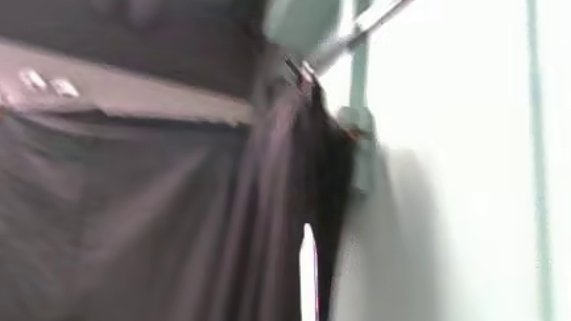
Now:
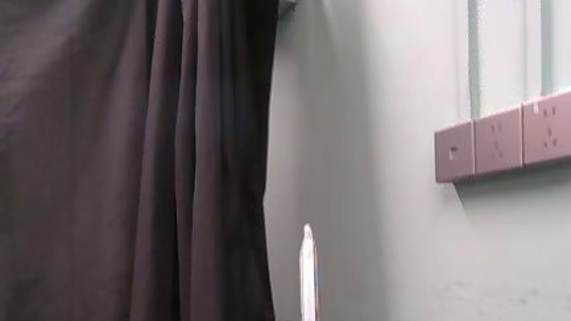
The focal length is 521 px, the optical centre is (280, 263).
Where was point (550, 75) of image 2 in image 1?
out of view
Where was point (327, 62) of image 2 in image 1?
[395, 252]
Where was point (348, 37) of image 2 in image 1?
[417, 232]
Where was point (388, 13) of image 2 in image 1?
[457, 217]
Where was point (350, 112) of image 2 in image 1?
[416, 305]
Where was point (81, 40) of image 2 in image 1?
[166, 218]
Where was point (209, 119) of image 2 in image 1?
[274, 305]
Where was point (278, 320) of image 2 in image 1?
out of view
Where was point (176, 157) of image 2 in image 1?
out of view
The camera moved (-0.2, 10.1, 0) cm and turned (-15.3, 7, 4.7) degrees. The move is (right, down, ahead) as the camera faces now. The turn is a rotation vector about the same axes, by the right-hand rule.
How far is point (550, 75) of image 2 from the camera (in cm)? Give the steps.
In image 1: out of view, so can't triangulate
Depth ~ 72.6 cm
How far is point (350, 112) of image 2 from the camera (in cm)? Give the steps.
In image 1: (416, 305)
Lens distortion: small
With the camera's turn undone = (416, 305) rotated by (15.3, -7, -4.7) degrees = (348, 157)
Parallax in y = 157 - 112 = 45 px
Pixels from centre = 157 - 263 = -106 px
Depth = (focal length * move down - pixels from centre * move ahead) / parallax = (521 * 10.1 - (-106) * 0) / 45 = (5262.1 - 0) / 45 = 5262.1 / 45 = 116.9 cm
